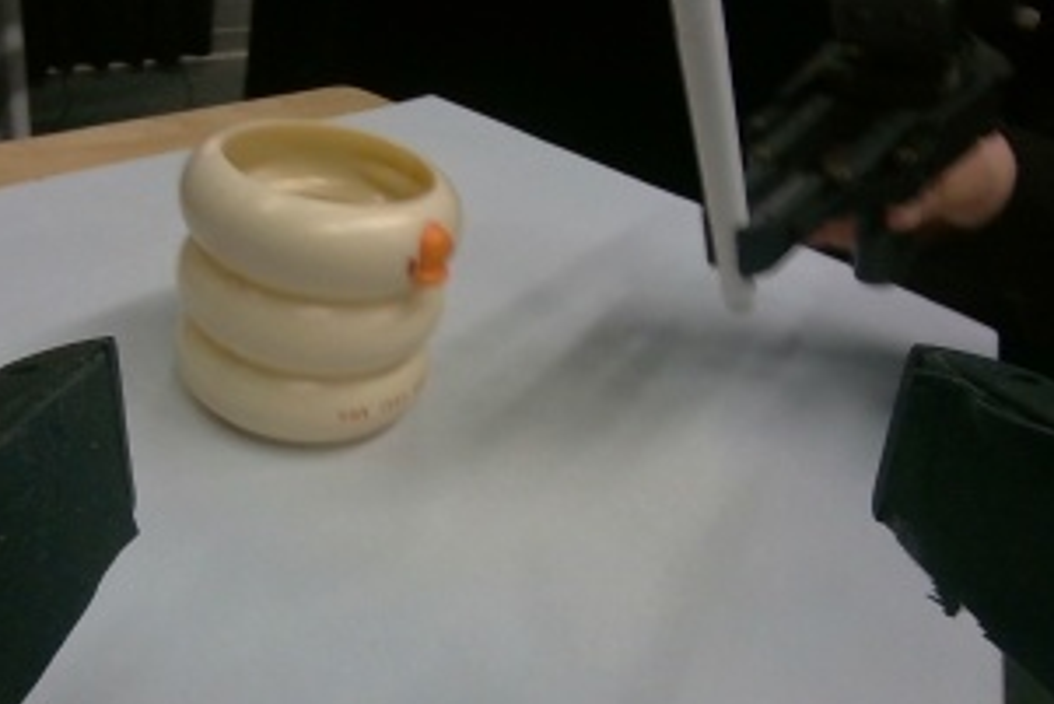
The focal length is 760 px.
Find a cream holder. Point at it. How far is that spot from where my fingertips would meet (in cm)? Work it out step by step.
Where the fingertips would meet: pixel (495, 390), depth ≈ 11.4 cm
Cream holder: pixel (320, 208), depth ≈ 24.6 cm
Forward = object depth - fingertip depth = 24.6 - 11.4 = 13.2 cm
Right of the fingertips ≈ -4.5 cm
Down from the fingertips ≈ -5.0 cm
Distance = √(forward² + right² + down²) = √(13.2² + (-4.5)² + (-5.0)²) = 14.8 cm
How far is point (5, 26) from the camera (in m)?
1.60
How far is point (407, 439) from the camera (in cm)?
31.2
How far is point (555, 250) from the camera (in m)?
0.49
